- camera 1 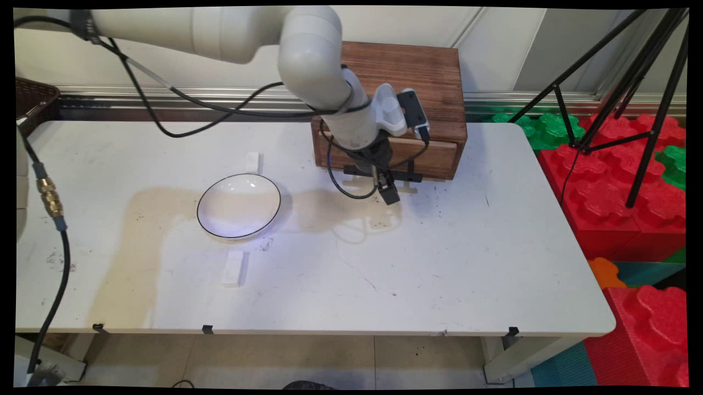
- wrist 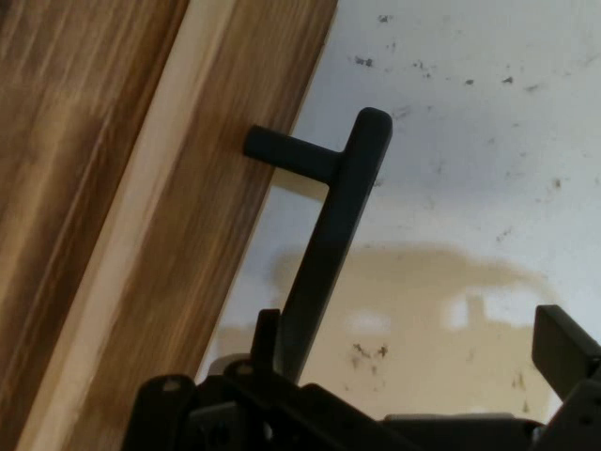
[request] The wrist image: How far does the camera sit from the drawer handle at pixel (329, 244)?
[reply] 225 mm.
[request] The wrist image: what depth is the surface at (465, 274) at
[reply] 278 mm.
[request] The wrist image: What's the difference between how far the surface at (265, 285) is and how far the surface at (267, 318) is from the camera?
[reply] 135 mm.
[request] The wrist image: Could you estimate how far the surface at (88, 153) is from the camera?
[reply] 178 mm.
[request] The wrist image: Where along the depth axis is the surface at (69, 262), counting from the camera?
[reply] 182 mm.
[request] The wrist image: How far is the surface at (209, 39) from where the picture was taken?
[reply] 190 mm.
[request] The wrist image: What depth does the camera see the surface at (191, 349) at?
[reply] 267 mm.
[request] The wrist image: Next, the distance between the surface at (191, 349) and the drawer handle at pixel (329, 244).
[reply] 91 mm.
